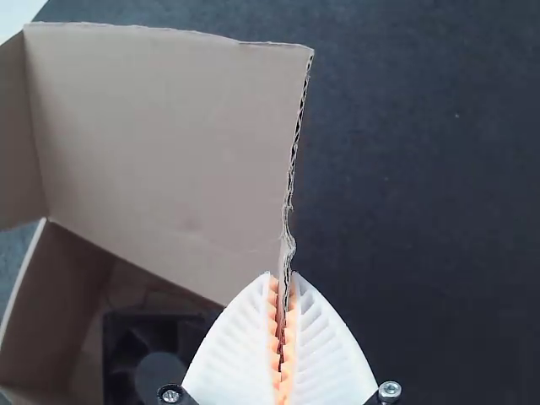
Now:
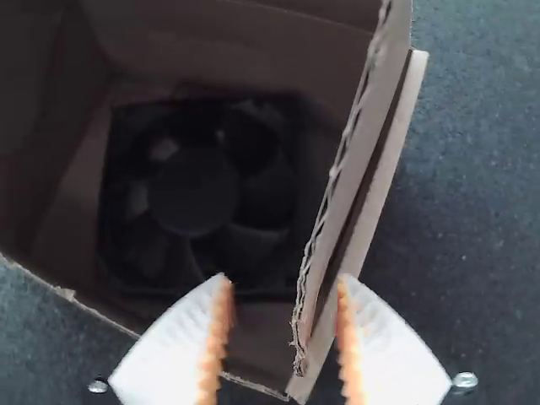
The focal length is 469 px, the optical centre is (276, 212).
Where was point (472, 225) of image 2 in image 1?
out of view
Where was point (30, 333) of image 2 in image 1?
out of view
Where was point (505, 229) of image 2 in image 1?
out of view
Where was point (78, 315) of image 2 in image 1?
out of view
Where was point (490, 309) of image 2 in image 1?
out of view
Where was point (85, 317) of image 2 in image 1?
out of view
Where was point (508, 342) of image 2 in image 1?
out of view
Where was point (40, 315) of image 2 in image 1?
out of view
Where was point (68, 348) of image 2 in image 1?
out of view
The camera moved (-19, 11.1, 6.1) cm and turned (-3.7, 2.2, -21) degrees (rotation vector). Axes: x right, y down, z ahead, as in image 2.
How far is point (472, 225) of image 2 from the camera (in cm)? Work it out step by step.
In image 1: out of view, so can't triangulate
Estimated depth ≈ 22.3 cm
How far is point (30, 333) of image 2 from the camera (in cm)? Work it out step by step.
In image 1: out of view, so can't triangulate
Estimated depth ≈ 21.6 cm
